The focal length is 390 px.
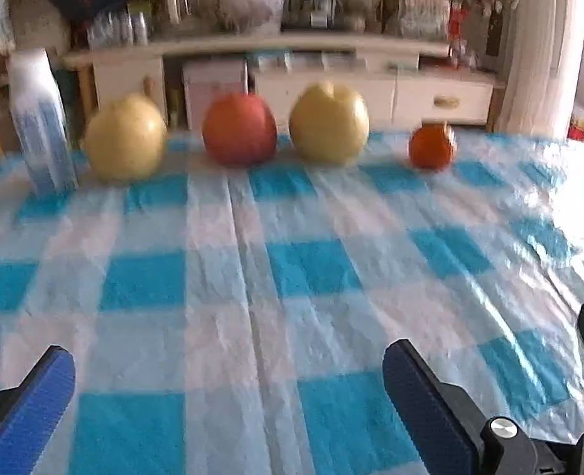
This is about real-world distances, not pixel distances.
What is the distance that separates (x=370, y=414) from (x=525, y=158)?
1.429 feet

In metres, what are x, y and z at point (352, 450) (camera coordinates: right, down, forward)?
(0.031, 0.096, 0.156)

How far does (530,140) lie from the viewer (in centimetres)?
50.1

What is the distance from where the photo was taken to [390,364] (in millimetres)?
112

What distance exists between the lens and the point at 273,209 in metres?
0.311

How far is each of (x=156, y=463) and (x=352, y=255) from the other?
184 millimetres

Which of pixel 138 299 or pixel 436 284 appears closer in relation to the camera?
pixel 138 299

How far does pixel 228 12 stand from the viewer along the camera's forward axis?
3.740 feet

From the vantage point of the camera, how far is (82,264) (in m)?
0.245

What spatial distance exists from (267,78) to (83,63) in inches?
25.27

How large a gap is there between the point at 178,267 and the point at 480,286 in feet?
0.693

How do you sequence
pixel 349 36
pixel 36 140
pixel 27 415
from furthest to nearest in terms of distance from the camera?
pixel 349 36 → pixel 36 140 → pixel 27 415

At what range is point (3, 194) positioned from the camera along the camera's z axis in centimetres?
31.9

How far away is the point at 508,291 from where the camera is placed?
24.4cm

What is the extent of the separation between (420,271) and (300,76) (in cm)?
119.7

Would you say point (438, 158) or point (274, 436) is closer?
point (274, 436)

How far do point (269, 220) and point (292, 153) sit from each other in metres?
0.124

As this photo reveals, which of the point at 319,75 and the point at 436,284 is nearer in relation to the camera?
the point at 436,284

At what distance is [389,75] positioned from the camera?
1370mm

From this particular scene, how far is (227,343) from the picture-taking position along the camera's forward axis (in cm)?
20.2

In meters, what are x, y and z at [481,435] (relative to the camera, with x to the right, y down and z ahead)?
(0.043, 0.042, 0.069)

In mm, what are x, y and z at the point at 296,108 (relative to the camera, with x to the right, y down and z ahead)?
(7, -126, 364)

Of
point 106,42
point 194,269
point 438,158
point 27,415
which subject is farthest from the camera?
point 106,42
